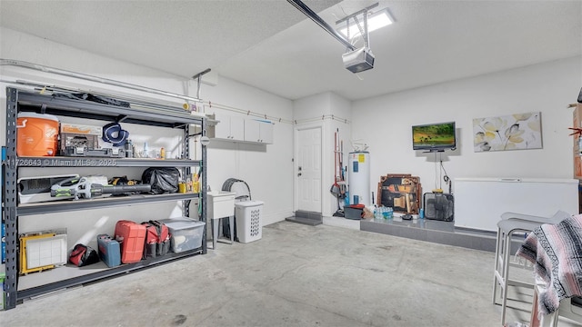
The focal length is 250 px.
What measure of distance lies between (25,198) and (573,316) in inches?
161

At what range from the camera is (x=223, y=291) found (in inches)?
98.8

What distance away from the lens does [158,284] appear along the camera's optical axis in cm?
263

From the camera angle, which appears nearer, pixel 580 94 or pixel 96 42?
pixel 580 94

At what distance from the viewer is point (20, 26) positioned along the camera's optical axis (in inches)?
102

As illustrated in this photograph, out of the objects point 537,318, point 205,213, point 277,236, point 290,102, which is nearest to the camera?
point 537,318

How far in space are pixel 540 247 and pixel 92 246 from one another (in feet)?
13.9

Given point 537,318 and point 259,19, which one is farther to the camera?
point 259,19

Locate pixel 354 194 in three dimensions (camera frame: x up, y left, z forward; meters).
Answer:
(-0.71, -1.43, 5.65)

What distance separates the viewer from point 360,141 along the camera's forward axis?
20.1ft

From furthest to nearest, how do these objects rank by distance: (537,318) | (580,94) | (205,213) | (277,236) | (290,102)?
1. (290,102)
2. (277,236)
3. (205,213)
4. (580,94)
5. (537,318)

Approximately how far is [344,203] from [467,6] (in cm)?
413

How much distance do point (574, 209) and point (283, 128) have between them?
16.3 feet

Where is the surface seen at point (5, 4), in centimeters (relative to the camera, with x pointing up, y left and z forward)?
(141, 254, 222)

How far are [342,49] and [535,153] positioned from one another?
3681mm

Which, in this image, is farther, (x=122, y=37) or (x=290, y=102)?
(x=290, y=102)

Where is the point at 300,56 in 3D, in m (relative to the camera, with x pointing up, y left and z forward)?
(1.63, -0.15, 3.81)

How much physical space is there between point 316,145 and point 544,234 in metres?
4.56

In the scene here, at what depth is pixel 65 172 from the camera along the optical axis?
2.92 metres

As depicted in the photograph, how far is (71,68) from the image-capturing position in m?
3.01

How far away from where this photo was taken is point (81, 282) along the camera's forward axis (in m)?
2.54

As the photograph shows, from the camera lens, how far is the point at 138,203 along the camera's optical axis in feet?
9.64

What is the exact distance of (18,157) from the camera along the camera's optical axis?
88.6 inches
